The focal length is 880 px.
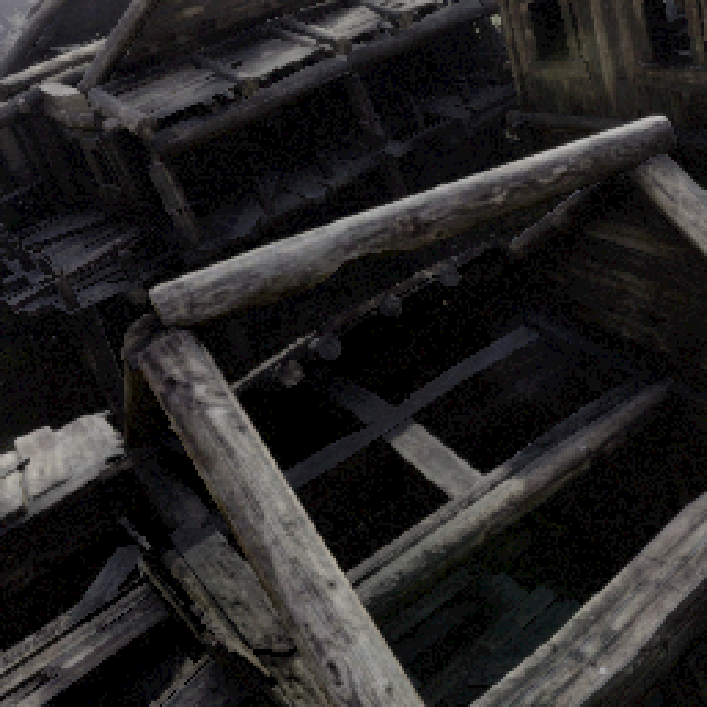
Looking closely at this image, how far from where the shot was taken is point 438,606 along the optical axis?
1446cm

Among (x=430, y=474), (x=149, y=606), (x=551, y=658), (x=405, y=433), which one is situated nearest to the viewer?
(x=551, y=658)

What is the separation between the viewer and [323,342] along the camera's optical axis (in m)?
10.1

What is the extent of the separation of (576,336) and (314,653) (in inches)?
233

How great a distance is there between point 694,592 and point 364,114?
14.8 metres

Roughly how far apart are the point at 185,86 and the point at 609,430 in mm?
13180

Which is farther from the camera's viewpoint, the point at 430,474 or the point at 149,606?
the point at 430,474

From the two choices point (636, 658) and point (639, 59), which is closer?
point (636, 658)

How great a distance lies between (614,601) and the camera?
7218mm

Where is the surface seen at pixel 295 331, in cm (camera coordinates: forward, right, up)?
(2088, -114, 62)

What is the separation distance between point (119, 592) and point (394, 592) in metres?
2.45

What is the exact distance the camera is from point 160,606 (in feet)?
28.4

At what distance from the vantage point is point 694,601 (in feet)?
23.0

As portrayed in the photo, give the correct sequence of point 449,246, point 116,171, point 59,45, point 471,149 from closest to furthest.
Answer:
point 116,171, point 449,246, point 471,149, point 59,45

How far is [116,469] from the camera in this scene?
10.4 metres

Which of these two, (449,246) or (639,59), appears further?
(449,246)

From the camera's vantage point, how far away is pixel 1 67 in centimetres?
2704

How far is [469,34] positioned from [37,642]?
70.2 feet

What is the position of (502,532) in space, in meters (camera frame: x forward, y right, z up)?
(8.78, 1.48, -1.67)

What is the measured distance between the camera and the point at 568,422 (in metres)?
9.47

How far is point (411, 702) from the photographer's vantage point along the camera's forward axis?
19.0 feet

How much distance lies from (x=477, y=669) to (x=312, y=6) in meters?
15.2

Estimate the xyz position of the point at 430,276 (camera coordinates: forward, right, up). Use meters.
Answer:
(10.91, 0.97, 0.97)
